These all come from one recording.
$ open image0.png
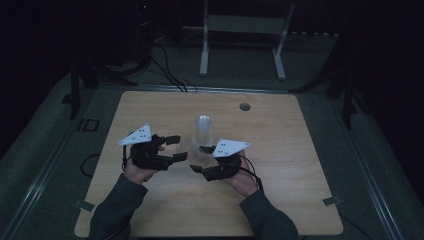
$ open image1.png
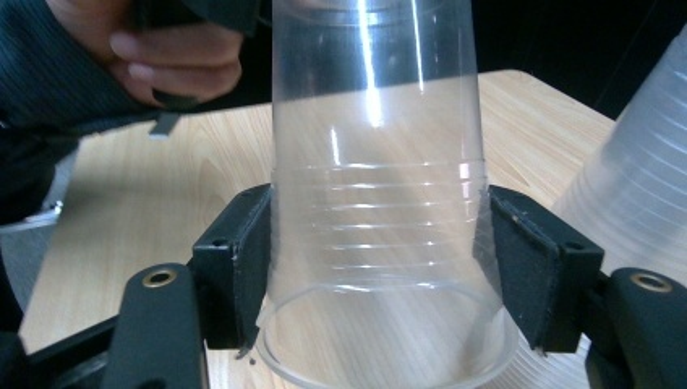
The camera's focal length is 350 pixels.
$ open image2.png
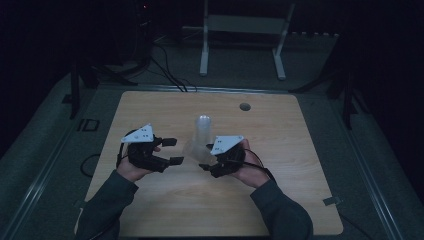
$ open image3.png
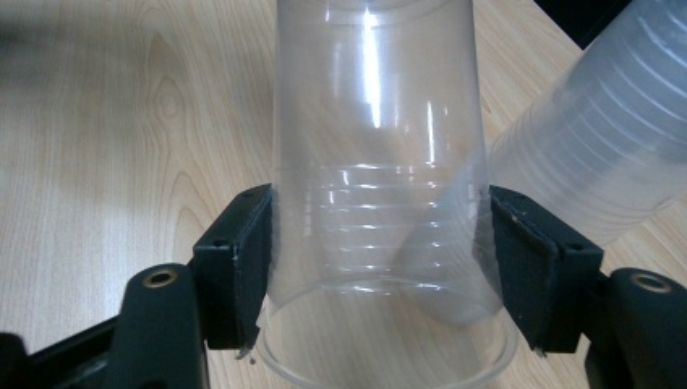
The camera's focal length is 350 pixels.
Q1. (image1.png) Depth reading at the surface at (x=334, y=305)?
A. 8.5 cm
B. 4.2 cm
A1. A. 8.5 cm

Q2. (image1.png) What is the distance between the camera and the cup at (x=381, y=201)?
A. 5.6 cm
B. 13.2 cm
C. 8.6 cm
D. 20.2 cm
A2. C. 8.6 cm

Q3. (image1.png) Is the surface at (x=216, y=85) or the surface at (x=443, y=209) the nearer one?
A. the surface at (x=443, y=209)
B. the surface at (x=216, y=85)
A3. A. the surface at (x=443, y=209)

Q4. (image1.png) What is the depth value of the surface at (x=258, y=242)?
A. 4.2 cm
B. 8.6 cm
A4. B. 8.6 cm

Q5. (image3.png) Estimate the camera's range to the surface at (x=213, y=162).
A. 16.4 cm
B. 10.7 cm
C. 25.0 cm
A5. C. 25.0 cm

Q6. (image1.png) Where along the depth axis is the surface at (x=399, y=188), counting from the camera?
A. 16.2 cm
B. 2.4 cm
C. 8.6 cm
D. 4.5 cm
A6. C. 8.6 cm

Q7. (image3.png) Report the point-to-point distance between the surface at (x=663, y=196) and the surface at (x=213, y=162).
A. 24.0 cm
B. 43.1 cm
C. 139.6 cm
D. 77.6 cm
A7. A. 24.0 cm

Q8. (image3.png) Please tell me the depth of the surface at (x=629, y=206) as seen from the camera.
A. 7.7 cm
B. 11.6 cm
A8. B. 11.6 cm

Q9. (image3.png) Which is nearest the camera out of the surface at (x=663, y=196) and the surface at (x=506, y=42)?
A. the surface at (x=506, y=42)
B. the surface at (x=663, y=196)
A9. B. the surface at (x=663, y=196)

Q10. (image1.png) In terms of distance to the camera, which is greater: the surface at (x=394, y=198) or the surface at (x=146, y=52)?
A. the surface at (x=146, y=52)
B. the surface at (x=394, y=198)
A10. A. the surface at (x=146, y=52)

